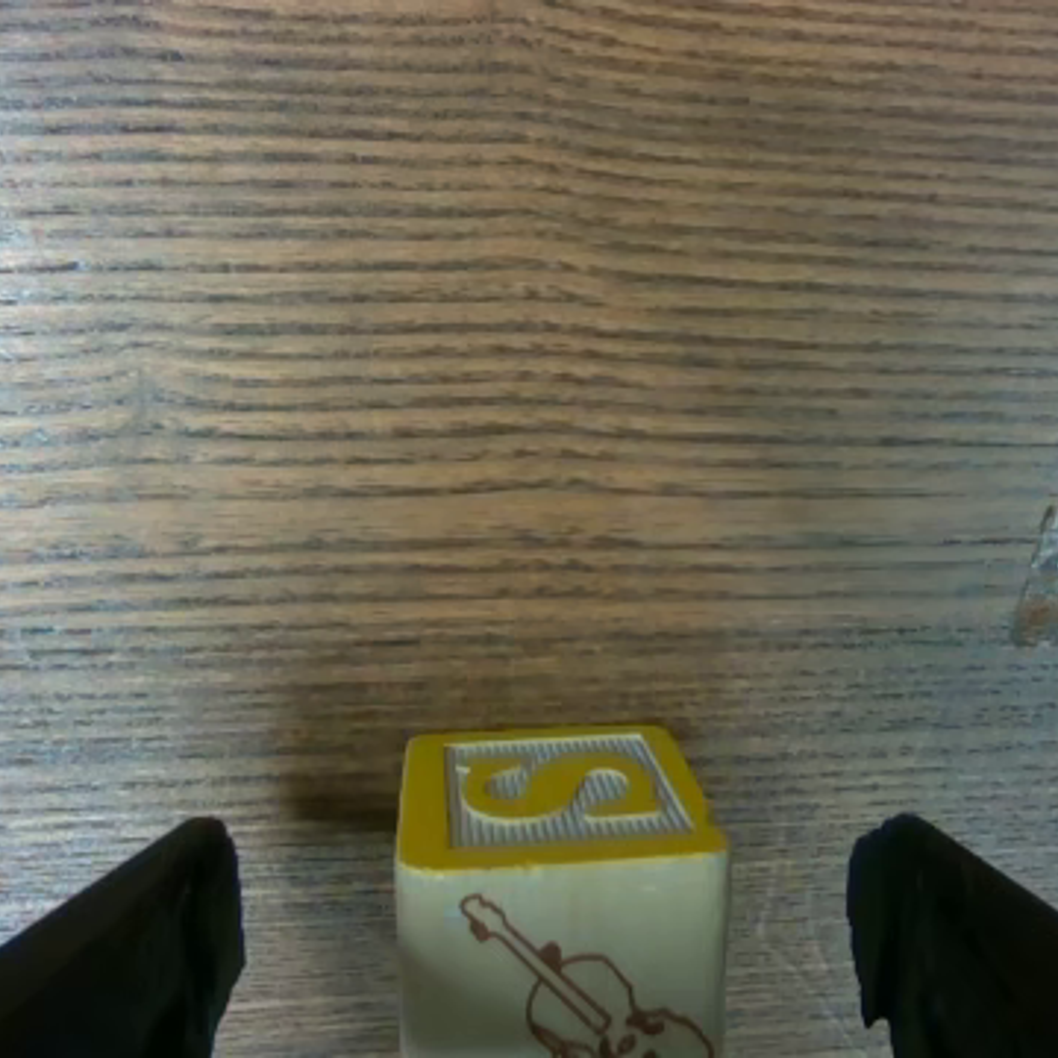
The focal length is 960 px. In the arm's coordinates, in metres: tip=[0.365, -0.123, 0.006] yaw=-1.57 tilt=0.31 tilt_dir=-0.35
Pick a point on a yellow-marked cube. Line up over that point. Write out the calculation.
Yellow-marked cube: at (565, 856)
Going straight down, the gripper lands at: (552, 868)
Offset right in the image ≈ 0.000 m
Offset up in the image ≈ 0.007 m
Image right, in the arm's axes = (cos(yaw), sin(yaw)) = (cos(-1.57), sin(-1.57)) = (0.001, -1.000)
Image up, in the arm's axes = (-sin(yaw), cos(yaw)) = (1.000, 0.001)
Move = offset right · image right + offset up · image up = 0.000 · (0.001, -1.000) + 0.007 · (1.000, 0.001) = (0.007, 0.000) m
Goal = tip + move = (0.365, -0.123) + (0.007, 0.000) = (0.372, -0.123) m
Length of the move = √(0.007² + 0.000²) = 0.007 m
Lined up before moving (within 0.02 m)? 0.007 < 0.02, so yes
